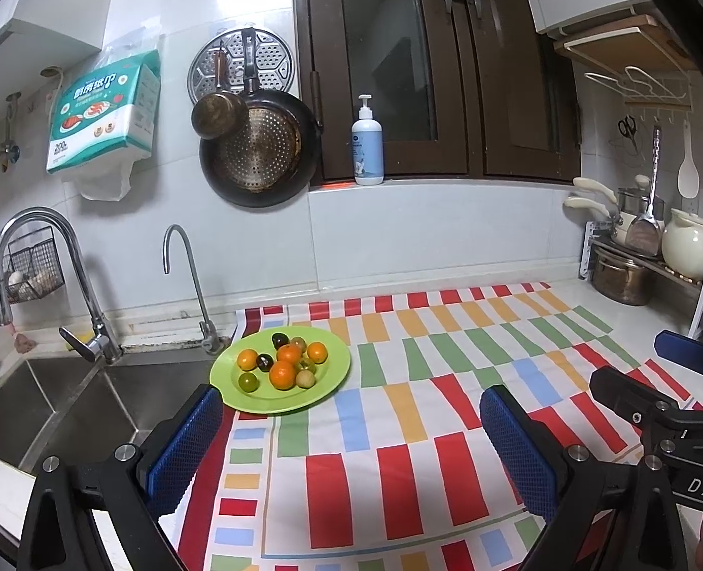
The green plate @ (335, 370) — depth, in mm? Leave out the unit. 441
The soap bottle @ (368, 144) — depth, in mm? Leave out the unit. 564
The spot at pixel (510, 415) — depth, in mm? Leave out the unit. 84
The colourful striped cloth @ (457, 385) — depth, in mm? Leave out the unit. 404
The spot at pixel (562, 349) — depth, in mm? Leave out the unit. 443
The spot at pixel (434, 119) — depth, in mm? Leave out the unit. 618
